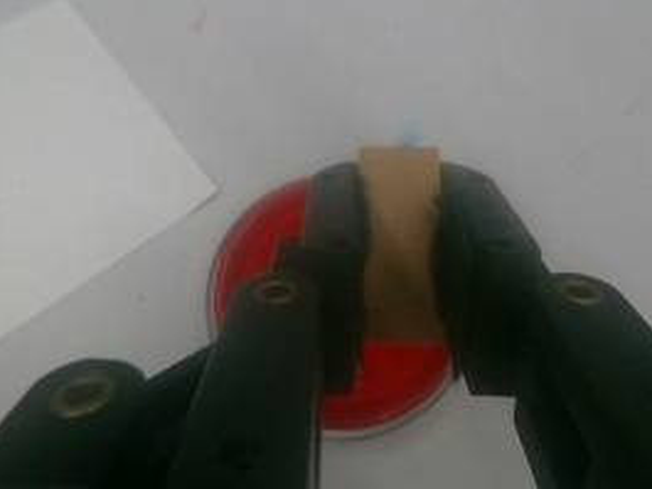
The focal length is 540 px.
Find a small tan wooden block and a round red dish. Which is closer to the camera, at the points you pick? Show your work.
Small tan wooden block: at (399, 170), depth ≈ 10.5 cm
Round red dish: at (407, 369), depth ≈ 15.1 cm
Depths: 10.5 < 15.1
Answer: small tan wooden block
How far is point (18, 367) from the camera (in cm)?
15.3
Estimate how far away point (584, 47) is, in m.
0.23
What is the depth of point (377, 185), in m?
0.10
